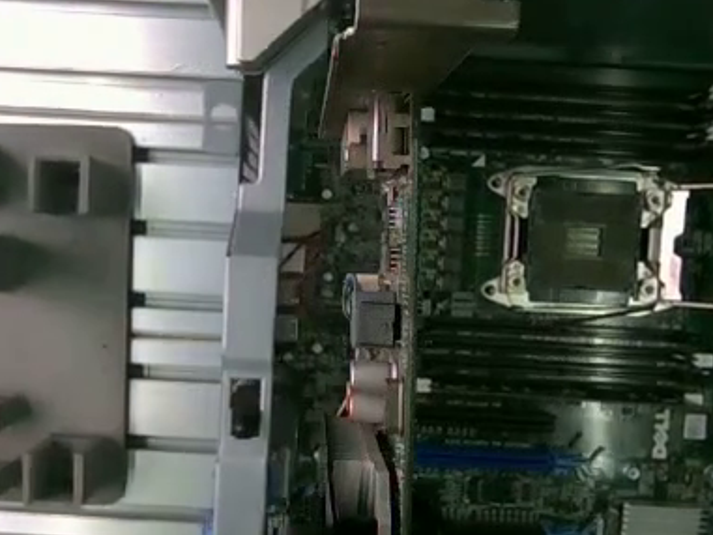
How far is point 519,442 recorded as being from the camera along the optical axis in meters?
0.389

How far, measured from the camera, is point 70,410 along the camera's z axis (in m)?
0.397

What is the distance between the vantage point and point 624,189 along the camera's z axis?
389 mm

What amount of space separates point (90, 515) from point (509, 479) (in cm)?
23.3

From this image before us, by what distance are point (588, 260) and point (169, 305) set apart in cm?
22.6

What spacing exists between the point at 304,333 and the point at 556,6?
0.195 meters

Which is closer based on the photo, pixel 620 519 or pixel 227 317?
pixel 227 317

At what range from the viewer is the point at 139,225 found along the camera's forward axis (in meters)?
0.404

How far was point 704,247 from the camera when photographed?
0.391 meters

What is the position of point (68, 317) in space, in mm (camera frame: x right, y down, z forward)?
(-158, 27, 397)

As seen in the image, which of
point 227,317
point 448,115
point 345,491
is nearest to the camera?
point 345,491

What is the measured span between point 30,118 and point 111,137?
0.158ft

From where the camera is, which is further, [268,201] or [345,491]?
[268,201]

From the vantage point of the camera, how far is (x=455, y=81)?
386 mm

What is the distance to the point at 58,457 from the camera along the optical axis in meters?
0.383

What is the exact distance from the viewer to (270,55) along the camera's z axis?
24.6 cm

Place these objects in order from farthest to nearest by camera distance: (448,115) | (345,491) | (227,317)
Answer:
(448,115)
(227,317)
(345,491)

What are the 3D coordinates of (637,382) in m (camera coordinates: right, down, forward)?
(0.147, 0.061, 0.390)

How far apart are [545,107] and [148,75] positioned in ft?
0.699

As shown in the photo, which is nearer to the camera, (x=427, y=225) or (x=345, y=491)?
(x=345, y=491)

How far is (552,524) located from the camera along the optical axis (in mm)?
390

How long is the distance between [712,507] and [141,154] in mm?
363

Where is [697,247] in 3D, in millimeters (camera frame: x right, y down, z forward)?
(178, -10, 391)
